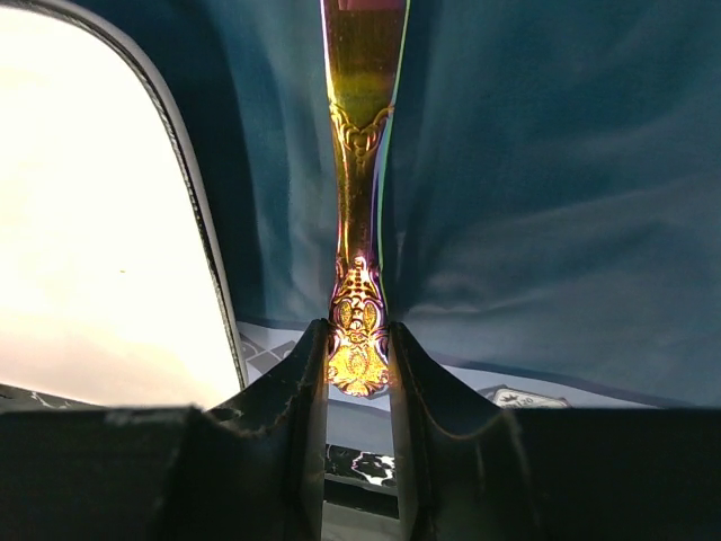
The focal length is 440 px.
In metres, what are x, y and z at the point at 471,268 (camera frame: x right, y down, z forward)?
(0.033, -0.002, 0.136)

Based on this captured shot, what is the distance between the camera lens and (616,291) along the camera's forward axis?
13.0cm

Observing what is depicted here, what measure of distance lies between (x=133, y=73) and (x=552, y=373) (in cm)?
15.5

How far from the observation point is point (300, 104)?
0.368 ft

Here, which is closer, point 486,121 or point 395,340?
point 486,121

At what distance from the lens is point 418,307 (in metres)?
0.15

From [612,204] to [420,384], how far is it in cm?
6.9

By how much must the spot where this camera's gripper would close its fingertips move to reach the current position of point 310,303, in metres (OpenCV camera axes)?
(-0.018, -0.009, 0.013)

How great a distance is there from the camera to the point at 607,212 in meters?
0.11

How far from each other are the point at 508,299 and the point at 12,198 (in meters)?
0.16

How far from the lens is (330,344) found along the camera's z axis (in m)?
0.14

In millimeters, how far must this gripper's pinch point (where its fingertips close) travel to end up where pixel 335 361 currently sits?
13

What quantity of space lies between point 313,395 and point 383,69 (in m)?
0.07

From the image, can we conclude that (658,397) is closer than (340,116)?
No

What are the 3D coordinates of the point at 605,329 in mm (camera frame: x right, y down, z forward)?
(77, 17, 141)

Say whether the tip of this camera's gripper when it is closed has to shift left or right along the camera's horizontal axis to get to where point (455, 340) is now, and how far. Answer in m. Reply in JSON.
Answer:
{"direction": "right", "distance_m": 0.034}

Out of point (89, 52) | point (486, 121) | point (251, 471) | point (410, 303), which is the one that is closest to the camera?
point (251, 471)

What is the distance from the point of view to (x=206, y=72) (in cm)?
11.2

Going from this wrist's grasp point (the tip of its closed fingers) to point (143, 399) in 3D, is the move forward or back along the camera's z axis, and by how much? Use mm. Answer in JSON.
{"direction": "forward", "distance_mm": 32}

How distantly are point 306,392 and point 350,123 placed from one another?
0.06 metres

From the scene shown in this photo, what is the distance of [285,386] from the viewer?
0.09 m

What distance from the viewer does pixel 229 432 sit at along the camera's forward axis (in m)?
0.04

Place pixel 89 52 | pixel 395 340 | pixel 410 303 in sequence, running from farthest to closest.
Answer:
pixel 410 303
pixel 395 340
pixel 89 52

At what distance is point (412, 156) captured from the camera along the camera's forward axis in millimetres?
115

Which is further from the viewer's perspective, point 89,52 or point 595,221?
point 595,221

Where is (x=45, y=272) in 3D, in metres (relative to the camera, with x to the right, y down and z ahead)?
(-0.117, -0.001, 0.160)
